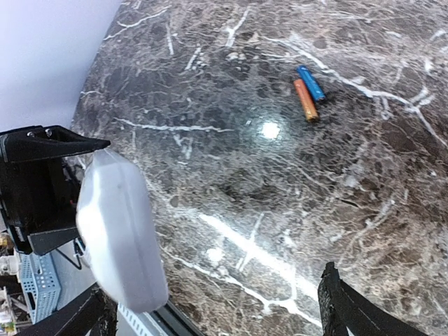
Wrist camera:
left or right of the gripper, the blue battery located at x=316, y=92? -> I'd say right.
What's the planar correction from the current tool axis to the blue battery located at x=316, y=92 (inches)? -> Move 3.6in right and 2.5in up.
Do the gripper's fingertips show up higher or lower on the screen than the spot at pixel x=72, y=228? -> In the picture, the gripper's fingertips appear lower than the spot at pixel x=72, y=228.
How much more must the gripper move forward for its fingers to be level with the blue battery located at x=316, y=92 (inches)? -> 6.1in or so.
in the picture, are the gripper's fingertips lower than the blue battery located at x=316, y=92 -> Yes.
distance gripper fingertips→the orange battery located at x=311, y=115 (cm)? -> About 17.5cm from the orange battery located at x=311, y=115.
